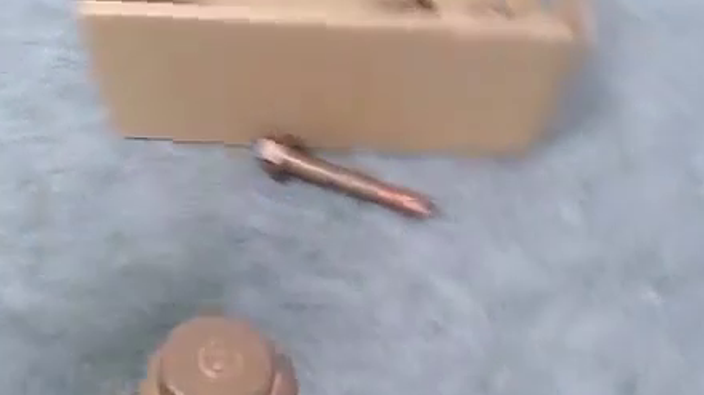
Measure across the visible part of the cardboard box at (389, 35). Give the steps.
True span ≈ 18.7 cm
Endpoints: (84, 35), (586, 35)
Span in pixels = 586 - 84 = 502 px
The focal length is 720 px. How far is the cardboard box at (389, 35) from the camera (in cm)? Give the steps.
Depth = focal length × true span / span in pixels = 720 × 18.7 / 502 = 26.8 cm
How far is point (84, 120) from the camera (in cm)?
33.9
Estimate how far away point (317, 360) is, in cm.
26.4
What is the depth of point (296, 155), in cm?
30.1
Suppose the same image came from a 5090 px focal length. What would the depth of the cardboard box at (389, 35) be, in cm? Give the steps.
Depth = focal length × true span / span in pixels = 5090 × 18.7 / 502 = 189.6 cm
